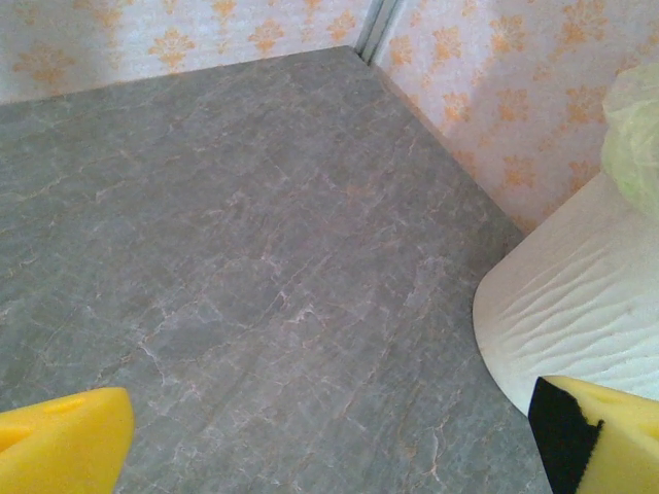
> Work out how far left or right the pale green bag located at column 630, row 151 is from the claw. Measure in meters. Reply in plain English.
0.208 m to the right to line up with the pale green bag located at column 630, row 151.
> How far does the arm still need to advance before the fingertips are even with the pale green bag located at column 630, row 151 (meters)? Tell me briefly.
0.213 m.
